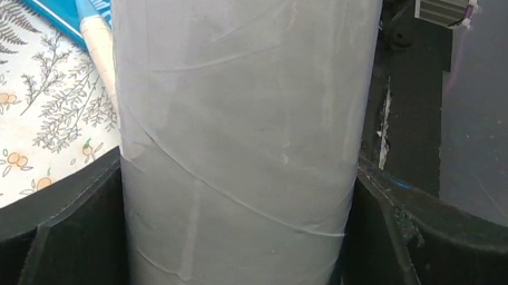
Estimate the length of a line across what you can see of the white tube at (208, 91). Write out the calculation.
Real size: about 5.3 cm
Opposite edges: (118, 91), (367, 91)
Size in pixels = 367 - 118 = 249 px
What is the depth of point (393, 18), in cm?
48.0
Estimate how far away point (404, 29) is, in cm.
47.6
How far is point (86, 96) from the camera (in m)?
0.394
